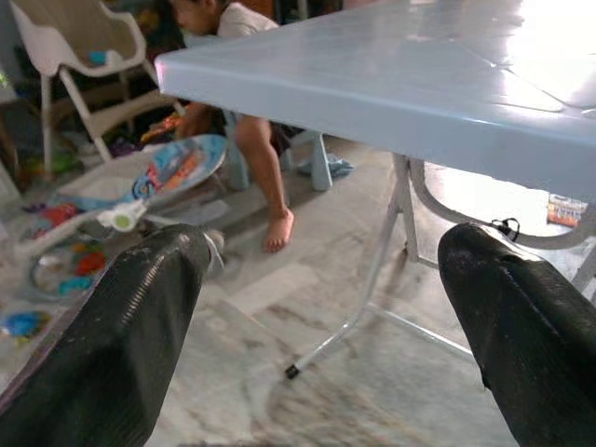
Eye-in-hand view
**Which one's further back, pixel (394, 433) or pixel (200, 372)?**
pixel (200, 372)

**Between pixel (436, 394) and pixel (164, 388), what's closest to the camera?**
pixel (164, 388)

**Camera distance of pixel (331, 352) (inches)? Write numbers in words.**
forty inches

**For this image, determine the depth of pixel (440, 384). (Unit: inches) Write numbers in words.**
thirty-six inches

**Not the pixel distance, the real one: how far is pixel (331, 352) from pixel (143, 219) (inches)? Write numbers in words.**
twenty-four inches

